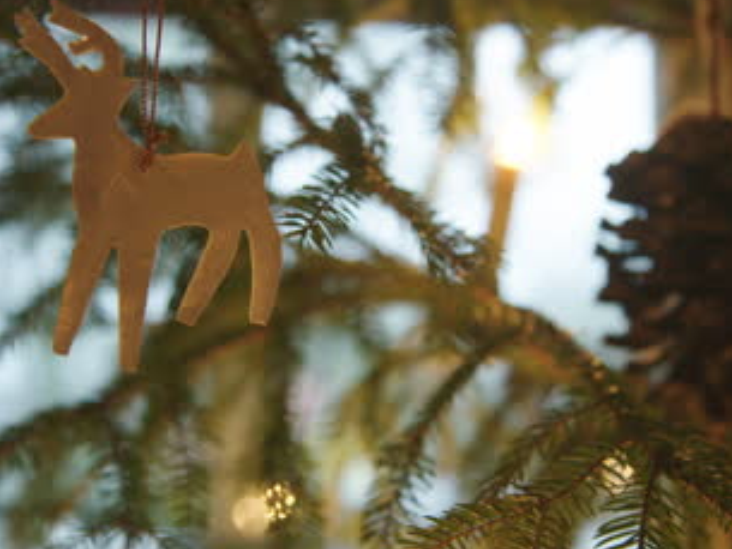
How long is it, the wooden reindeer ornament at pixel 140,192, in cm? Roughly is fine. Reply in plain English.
I'd say 9cm.

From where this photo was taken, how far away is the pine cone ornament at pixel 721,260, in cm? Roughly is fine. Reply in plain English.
Maybe 32cm.

